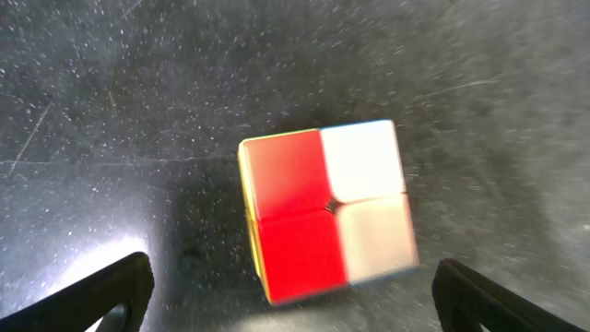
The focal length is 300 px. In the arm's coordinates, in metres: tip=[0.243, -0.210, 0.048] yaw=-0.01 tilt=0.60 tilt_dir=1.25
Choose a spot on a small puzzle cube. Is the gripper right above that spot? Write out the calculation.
Small puzzle cube: pixel (322, 214)
Where the gripper would land: (288, 255)
Offset right in the picture ~ 0.012 m
Offset up in the picture ~ 0.015 m
Picture right, in the arm's axes = (cos(yaw), sin(yaw)) = (cos(-0.01), sin(-0.01)) = (1.000, -0.010)
Picture up, in the arm's axes = (-sin(yaw), cos(yaw)) = (0.010, 1.000)
Move = offset right * picture right + offset up * picture up = 0.012 * (1.000, -0.010) + 0.015 * (0.010, 1.000) = (0.012, 0.015) m
New position = tip + move = (0.243, -0.210) + (0.012, 0.015) = (0.255, -0.195) m
Length of the move = sqrt(0.012**2 + 0.015**2) = 0.019 m
Lined up (within 0.02 m)? 0.019 < 0.02, so yes
